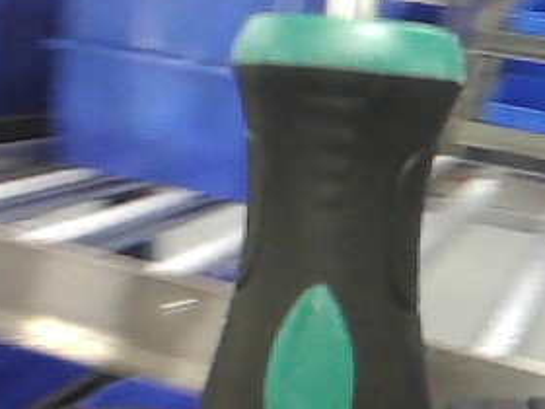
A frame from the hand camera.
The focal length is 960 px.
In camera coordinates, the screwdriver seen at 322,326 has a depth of 10 centimeters.
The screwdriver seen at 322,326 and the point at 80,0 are 121 centimeters apart.
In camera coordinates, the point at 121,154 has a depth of 127 centimeters.
